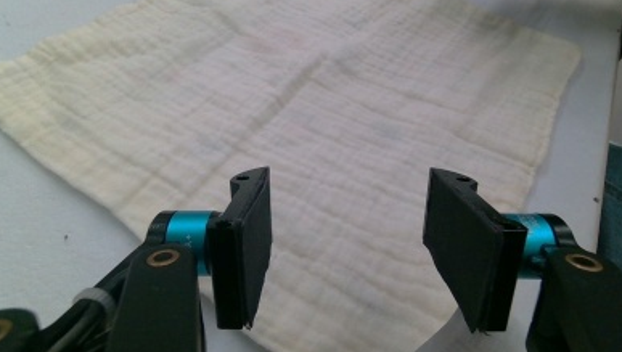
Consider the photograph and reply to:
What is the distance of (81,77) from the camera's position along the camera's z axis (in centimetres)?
21.3

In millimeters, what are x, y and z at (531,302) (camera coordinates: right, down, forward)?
(92, 53, 143)

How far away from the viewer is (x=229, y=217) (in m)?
0.076

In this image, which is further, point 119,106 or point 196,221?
point 119,106

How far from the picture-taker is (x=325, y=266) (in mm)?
149

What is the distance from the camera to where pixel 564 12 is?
11.71 inches

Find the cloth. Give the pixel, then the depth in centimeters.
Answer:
(296, 106), 20.7 centimeters

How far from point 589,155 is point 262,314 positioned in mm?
201

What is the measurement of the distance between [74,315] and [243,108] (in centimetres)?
15.8

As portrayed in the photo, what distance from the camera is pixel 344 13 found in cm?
27.4

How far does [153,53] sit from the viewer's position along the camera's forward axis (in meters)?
0.231

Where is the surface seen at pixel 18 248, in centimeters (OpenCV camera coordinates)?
(-12.3, 3.0, 14.7)

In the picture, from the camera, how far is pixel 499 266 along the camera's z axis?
0.069 meters

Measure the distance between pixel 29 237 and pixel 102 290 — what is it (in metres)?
0.116

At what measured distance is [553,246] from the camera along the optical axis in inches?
2.87

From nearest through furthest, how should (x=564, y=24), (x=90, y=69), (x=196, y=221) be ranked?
(x=196, y=221)
(x=90, y=69)
(x=564, y=24)

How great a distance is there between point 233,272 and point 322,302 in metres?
0.075

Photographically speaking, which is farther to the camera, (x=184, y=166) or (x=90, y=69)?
(x=90, y=69)
